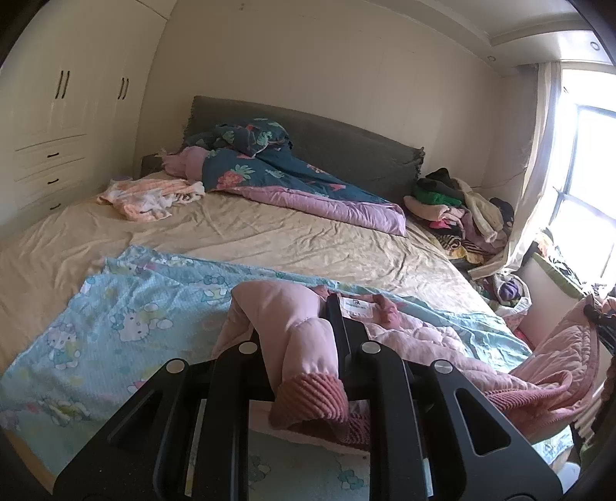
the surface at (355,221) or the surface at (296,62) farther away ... the surface at (296,62)
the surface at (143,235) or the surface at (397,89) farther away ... the surface at (397,89)
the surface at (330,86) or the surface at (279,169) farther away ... the surface at (330,86)
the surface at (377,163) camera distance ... 1.91 meters
